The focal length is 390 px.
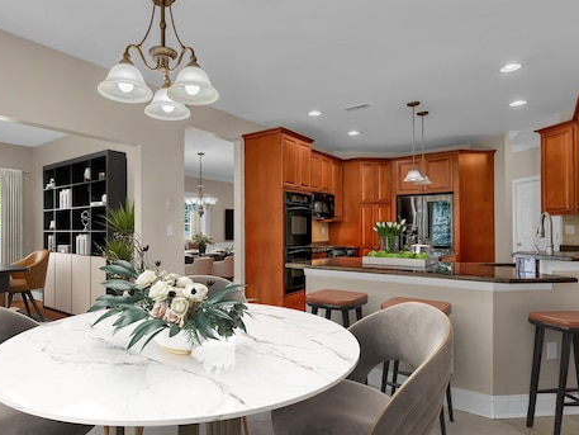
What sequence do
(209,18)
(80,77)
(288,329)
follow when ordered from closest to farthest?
(288,329)
(209,18)
(80,77)

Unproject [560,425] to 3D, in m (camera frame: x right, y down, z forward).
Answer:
(1.48, 1.15, 2.30)

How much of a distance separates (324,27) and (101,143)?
3.62 m

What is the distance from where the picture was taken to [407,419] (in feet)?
3.91

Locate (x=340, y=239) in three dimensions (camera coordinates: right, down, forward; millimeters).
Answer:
(850, 385, 6957)

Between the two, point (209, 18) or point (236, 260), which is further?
point (236, 260)

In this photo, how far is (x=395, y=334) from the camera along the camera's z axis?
1640 millimetres

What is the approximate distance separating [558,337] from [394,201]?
4.26 meters

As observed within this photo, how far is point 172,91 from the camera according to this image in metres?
1.77

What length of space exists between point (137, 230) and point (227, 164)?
4.79 m

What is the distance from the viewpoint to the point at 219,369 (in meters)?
1.08

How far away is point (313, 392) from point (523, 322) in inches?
88.6

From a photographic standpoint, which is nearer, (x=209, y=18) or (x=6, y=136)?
(x=209, y=18)

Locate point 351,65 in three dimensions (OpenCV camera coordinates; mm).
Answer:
(532, -1350, 3608)

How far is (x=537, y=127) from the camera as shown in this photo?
19.4ft

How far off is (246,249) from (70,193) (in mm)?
2651

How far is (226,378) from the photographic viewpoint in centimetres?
101

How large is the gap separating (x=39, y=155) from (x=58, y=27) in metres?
4.16

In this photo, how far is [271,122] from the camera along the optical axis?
5288 mm

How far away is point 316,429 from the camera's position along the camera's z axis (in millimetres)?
1320

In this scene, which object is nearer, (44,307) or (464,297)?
(464,297)

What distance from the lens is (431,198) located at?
6.55 meters

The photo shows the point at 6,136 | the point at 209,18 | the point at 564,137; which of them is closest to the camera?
the point at 209,18
